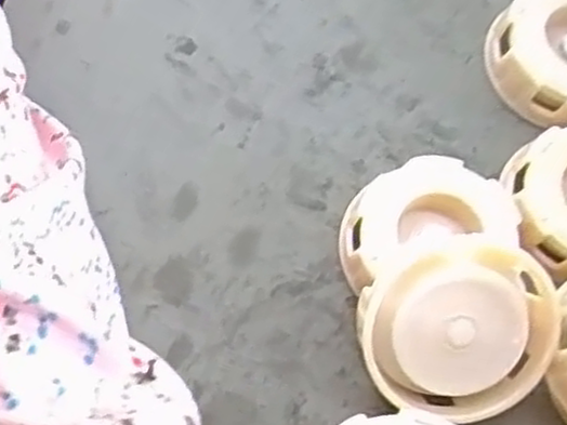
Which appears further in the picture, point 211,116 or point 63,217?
point 211,116

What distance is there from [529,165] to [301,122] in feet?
0.285

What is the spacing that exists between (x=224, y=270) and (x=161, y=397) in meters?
0.080

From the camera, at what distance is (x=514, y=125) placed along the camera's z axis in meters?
0.338

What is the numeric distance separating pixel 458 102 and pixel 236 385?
148mm

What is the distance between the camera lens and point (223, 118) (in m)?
0.314

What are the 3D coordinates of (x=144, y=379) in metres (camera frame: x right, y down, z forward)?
(-0.040, 0.047, 0.221)

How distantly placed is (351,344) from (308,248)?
0.039 meters

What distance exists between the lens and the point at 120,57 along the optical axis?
31.8 cm

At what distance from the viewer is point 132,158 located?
303 mm

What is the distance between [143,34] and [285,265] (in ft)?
0.369

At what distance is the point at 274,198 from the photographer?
30.7 centimetres

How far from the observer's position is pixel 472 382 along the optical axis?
275mm

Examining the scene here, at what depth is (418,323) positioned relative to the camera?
268 mm

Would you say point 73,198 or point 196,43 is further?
point 196,43

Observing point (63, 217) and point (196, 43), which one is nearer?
point (63, 217)

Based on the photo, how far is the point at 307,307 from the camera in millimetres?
295

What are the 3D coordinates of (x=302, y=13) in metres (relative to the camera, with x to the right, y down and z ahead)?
(0.007, -0.082, 0.337)

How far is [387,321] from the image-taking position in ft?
0.881

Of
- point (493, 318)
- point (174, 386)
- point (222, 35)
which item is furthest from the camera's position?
point (222, 35)

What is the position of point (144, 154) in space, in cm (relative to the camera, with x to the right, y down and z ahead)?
(-5.4, -2.2, 30.4)

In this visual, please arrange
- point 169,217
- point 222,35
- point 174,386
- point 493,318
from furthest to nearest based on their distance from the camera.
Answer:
point 222,35 > point 169,217 > point 493,318 > point 174,386

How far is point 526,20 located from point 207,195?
14.5cm
